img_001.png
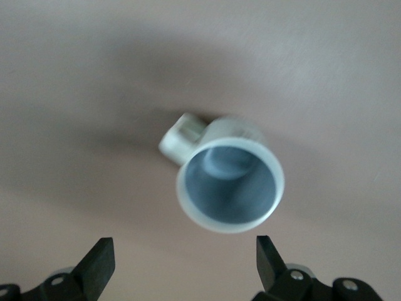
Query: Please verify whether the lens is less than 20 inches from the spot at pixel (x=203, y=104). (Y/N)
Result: Y
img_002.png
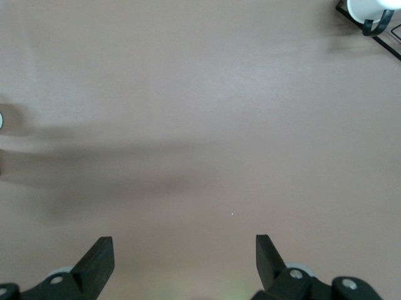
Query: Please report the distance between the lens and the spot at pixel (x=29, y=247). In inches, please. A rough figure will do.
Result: 26
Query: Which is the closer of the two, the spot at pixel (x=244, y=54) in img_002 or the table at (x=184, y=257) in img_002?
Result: spot at pixel (x=244, y=54) in img_002
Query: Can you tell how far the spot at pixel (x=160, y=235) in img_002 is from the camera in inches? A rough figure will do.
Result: 26
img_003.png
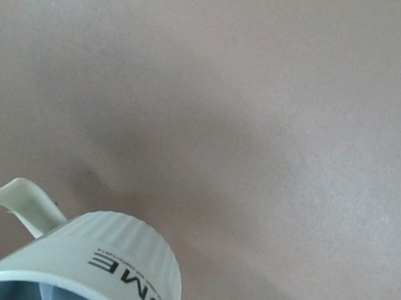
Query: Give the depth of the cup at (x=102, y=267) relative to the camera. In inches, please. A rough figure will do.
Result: 5
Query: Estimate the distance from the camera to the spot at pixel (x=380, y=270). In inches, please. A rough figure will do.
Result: 11
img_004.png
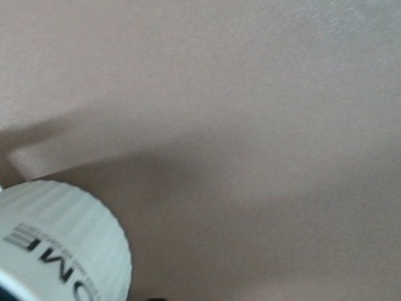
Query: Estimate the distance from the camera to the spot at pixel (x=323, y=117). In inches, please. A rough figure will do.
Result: 8
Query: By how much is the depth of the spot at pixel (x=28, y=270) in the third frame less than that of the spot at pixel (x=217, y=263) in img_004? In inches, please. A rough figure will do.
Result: 3
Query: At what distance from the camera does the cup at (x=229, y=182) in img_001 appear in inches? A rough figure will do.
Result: 11
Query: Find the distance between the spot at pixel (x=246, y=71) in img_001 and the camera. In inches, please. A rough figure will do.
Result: 10
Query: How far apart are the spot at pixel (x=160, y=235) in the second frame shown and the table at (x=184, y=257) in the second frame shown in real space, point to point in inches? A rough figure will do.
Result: 4
